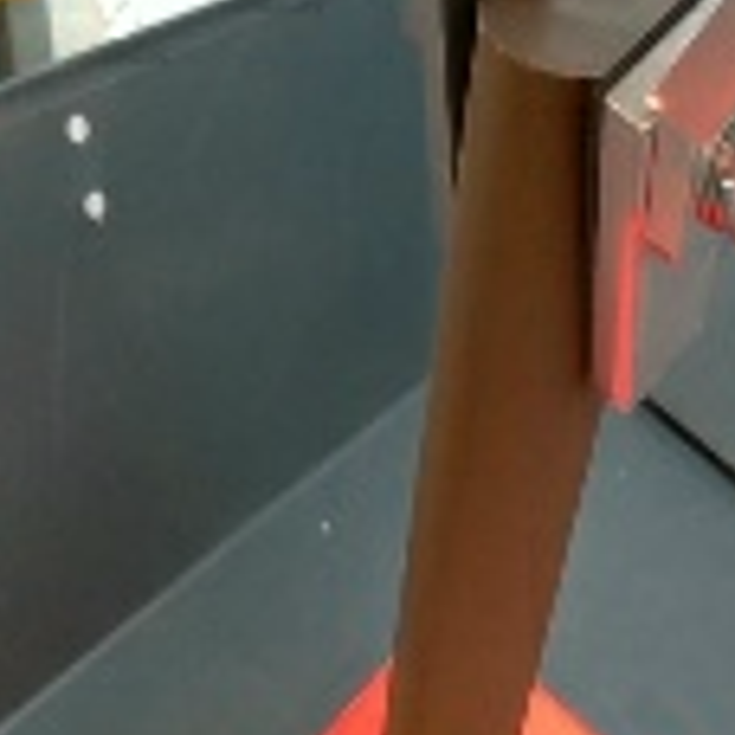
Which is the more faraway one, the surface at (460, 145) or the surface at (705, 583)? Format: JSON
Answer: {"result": "surface at (705, 583)"}
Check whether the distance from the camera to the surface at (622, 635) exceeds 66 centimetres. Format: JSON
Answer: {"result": false}
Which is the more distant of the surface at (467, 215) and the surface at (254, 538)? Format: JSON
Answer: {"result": "surface at (254, 538)"}
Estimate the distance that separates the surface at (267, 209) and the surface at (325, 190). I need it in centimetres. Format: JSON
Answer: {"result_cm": 2.9}
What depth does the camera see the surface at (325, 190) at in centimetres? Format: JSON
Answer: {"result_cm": 41.3}
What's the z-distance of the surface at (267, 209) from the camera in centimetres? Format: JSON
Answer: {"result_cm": 39.5}
